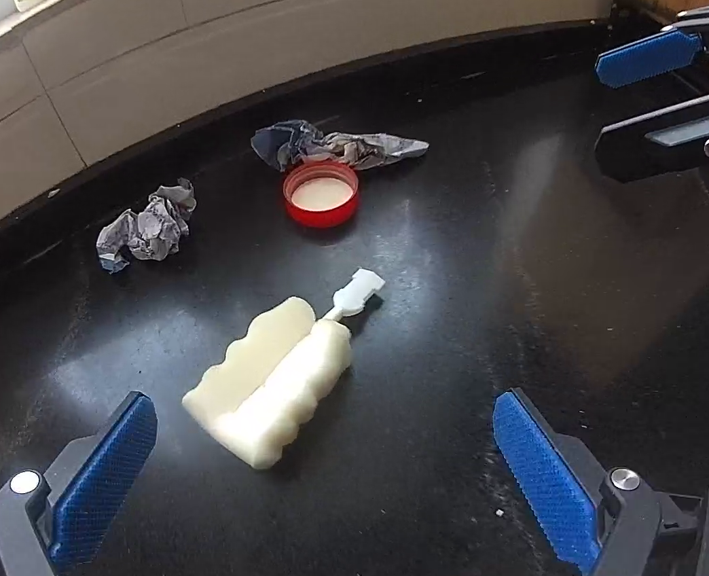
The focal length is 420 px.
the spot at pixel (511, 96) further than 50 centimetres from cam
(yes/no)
No
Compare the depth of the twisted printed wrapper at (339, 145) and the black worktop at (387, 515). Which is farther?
The twisted printed wrapper is deeper.
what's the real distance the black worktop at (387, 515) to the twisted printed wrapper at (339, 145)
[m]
About 0.215 metres, straight-line.
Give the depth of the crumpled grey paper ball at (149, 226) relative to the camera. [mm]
It's 223 millimetres away.
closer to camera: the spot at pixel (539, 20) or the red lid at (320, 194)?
It's the red lid at (320, 194).
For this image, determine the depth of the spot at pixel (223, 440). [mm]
Its depth is about 158 millimetres.
